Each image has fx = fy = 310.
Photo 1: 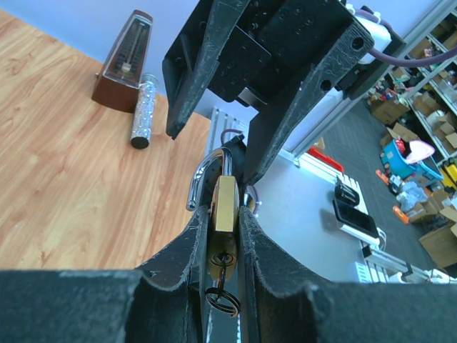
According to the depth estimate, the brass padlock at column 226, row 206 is 124 millimetres from the camera.
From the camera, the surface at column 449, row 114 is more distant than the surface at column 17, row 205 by 3730 millimetres.
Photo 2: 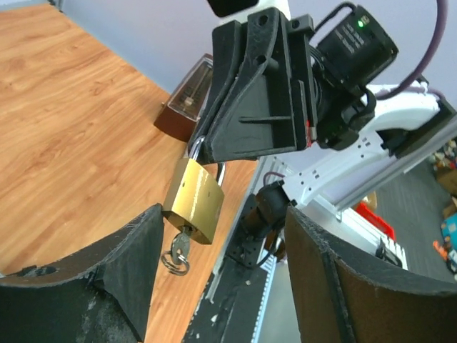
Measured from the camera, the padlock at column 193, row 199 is 149 millimetres away.
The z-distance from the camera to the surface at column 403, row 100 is 425 millimetres.
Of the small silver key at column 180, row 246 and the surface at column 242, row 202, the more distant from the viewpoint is the surface at column 242, row 202.
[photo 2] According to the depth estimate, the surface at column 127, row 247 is 91 millimetres from the camera.
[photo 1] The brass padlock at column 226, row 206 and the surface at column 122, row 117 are 622 millimetres apart.
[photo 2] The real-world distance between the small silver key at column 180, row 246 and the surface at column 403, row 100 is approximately 404 millimetres.
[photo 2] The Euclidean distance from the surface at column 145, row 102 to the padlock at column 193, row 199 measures 688 millimetres.
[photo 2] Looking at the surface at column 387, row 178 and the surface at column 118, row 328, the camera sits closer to the surface at column 118, row 328.
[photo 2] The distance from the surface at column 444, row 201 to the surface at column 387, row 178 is 4032 millimetres.
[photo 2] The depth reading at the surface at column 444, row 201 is 4039 millimetres.
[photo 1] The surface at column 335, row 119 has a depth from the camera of 878 millimetres.
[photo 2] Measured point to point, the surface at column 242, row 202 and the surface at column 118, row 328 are 666 millimetres apart.
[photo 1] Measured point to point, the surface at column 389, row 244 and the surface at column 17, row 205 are 2785 millimetres apart.
